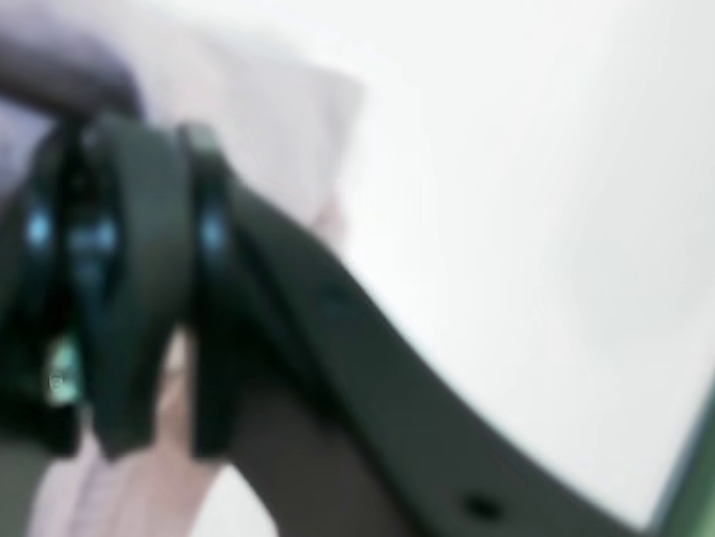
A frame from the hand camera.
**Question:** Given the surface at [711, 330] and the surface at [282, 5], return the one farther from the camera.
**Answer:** The surface at [711, 330]

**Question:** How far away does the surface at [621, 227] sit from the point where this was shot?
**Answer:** About 23.5 cm

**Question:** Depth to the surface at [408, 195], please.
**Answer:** About 19.2 cm

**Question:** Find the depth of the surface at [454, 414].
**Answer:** About 7.4 cm

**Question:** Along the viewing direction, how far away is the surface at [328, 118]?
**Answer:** About 17.3 cm

